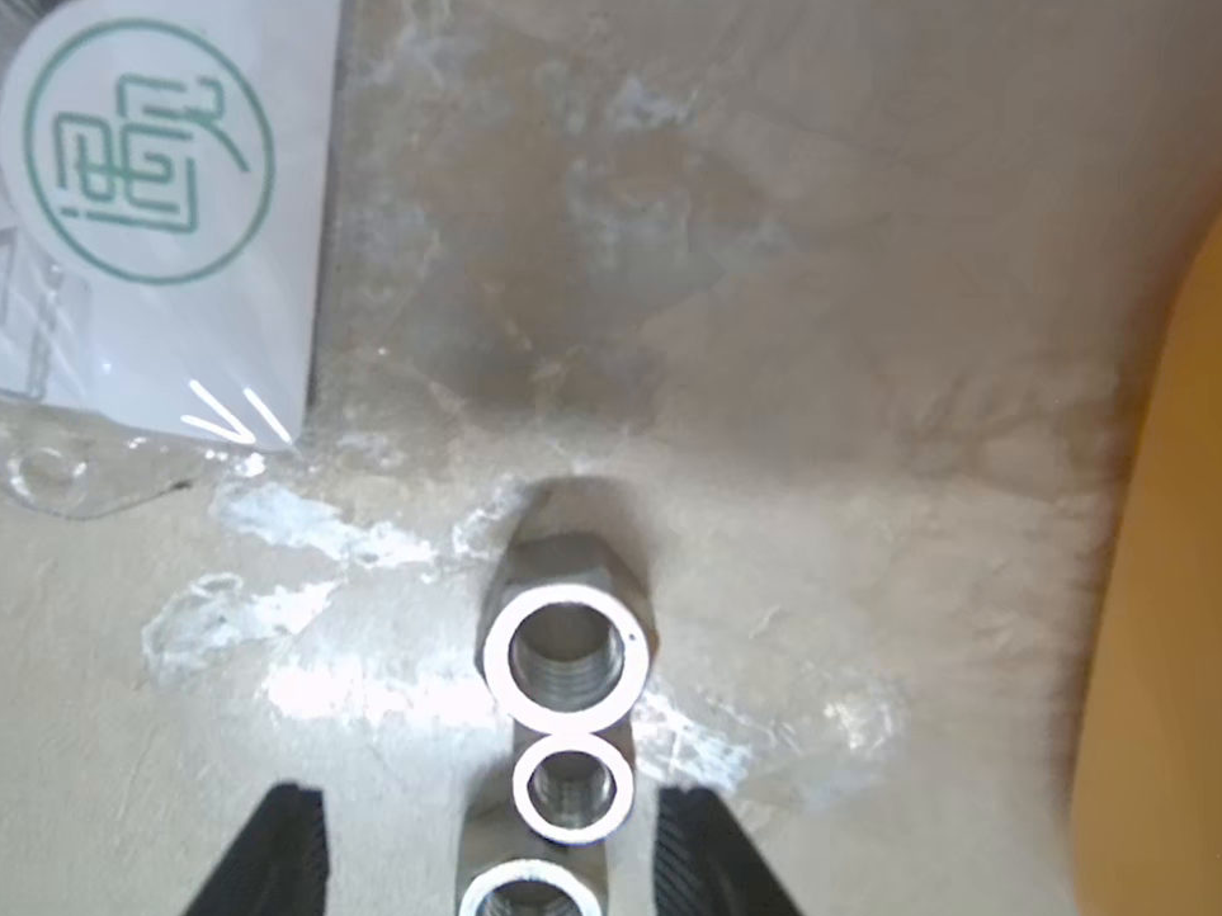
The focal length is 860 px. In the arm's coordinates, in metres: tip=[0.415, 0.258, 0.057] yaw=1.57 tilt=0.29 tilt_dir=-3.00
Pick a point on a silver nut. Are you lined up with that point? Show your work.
Silver nut: at (567, 604)
Spot straight below the gripper: (505, 682)
Gap right in the image ~ 0.010 m
Gap up in the image ~ 0.008 m
Image right, in the arm's axes = (cos(yaw), sin(yaw)) = (cos(1.57), sin(1.57)) = (0.001, 1.000)
Image up, in the arm's axes = (-sin(yaw), cos(yaw)) = (-1.000, 0.001)
Move = gap right * image right + gap up * image up = 0.010 * (0.001, 1.000) + 0.008 * (-1.000, 0.001) = (-0.008, 0.010) m
New position = tip + move = (0.415, 0.258) + (-0.008, 0.010) = (0.407, 0.268) m
Length of the move = sqrt((-0.008)**2 + 0.010**2) = 0.013 m
Lined up (within 0.02 m)? 0.013 < 0.02, so yes
